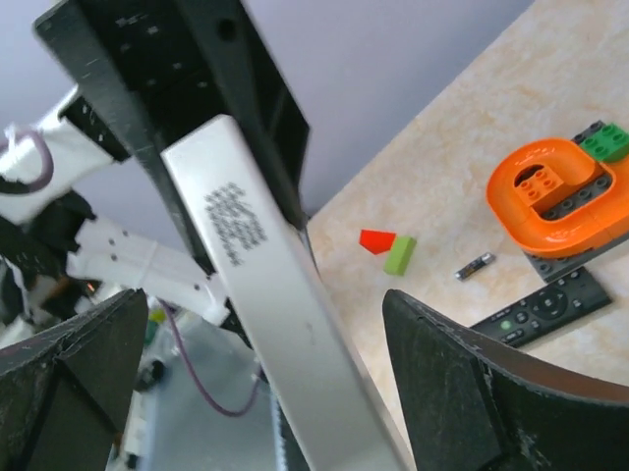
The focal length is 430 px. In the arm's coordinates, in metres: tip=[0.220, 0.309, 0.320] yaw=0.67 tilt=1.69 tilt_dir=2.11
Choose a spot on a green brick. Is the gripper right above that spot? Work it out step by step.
Green brick: pixel (609, 140)
Where the gripper would land: (262, 296)
Offset right in the image ≈ 0.170 m
Offset up in the image ≈ 0.243 m
Image right, in the arm's axes = (cos(yaw), sin(yaw)) = (cos(0.67), sin(0.67)) = (0.784, 0.621)
Image up, in the arm's axes = (-sin(yaw), cos(yaw)) = (-0.621, 0.784)
Move = offset right × image right + offset up × image up = 0.170 × (0.784, 0.621) + 0.243 × (-0.621, 0.784) = (-0.018, 0.296) m
New position = tip + move = (0.220, 0.309) + (-0.018, 0.296) = (0.202, 0.605) m
Distance to move = √((-0.018)² + 0.296²) = 0.297 m
Lined up (within 0.02 m)? 0.297 ≥ 0.02, so no
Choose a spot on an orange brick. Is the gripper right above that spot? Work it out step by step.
Orange brick: pixel (545, 177)
Where the gripper would land: (262, 296)
Offset right in the image ≈ 0.115 m
Offset up in the image ≈ 0.250 m
Image right, in the arm's axes = (cos(yaw), sin(yaw)) = (cos(0.67), sin(0.67)) = (0.784, 0.621)
Image up, in the arm's axes = (-sin(yaw), cos(yaw)) = (-0.621, 0.784)
Move = offset right × image right + offset up × image up = 0.115 × (0.784, 0.621) + 0.250 × (-0.621, 0.784) = (-0.065, 0.267) m
New position = tip + move = (0.220, 0.309) + (-0.065, 0.267) = (0.155, 0.576) m
Distance to move = √((-0.065)² + 0.267²) = 0.275 m
Lined up (within 0.02 m)? 0.275 ≥ 0.02, so no
